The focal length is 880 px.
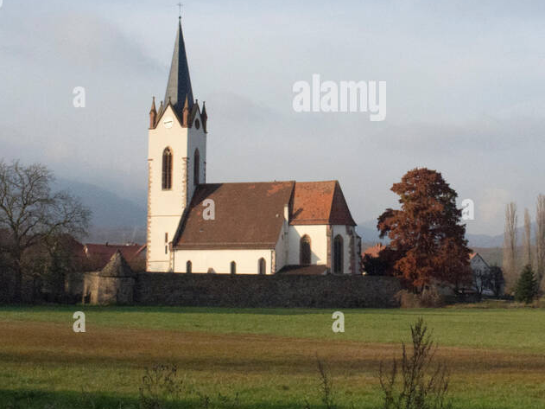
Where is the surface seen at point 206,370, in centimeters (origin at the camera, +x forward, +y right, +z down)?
(1978, -141, 361)

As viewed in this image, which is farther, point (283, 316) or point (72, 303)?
point (72, 303)

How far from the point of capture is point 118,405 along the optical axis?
13585 mm

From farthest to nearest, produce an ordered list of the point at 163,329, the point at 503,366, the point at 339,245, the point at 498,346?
the point at 339,245 > the point at 163,329 > the point at 498,346 > the point at 503,366

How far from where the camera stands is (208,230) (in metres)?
77.1

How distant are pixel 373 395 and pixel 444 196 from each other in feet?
179

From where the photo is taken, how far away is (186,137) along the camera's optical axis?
8053 cm

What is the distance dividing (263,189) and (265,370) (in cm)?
5825

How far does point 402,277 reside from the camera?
222 feet

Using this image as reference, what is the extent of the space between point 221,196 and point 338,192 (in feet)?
34.9

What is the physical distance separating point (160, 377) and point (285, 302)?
151ft

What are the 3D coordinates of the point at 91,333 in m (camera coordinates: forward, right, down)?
(32.55, -6.40, 4.56)

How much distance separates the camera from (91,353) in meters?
23.7

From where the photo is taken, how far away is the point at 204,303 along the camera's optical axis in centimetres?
6215

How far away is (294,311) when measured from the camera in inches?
2157

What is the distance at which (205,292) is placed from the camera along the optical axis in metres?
62.4

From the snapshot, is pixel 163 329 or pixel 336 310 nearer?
pixel 163 329

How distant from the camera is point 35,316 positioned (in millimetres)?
44778

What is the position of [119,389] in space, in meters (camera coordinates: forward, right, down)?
(15.64, -2.59, 3.15)

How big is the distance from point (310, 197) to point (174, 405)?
2481 inches

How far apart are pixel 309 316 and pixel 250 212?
28.7 metres

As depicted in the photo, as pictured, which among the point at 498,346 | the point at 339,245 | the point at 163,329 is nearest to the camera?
the point at 498,346

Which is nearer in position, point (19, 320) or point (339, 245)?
point (19, 320)
